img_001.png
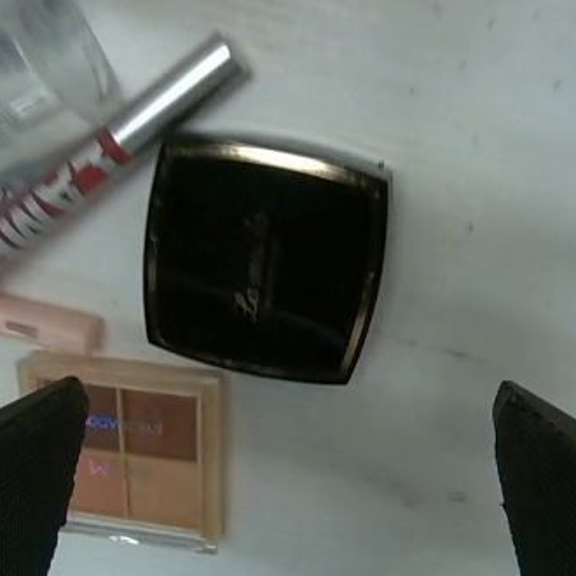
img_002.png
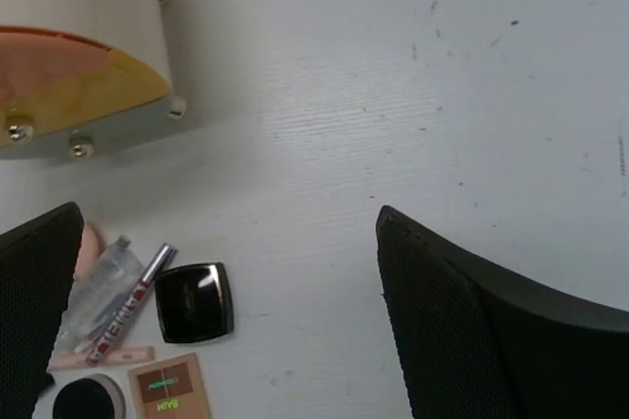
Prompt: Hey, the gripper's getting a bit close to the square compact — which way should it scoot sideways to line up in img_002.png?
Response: left

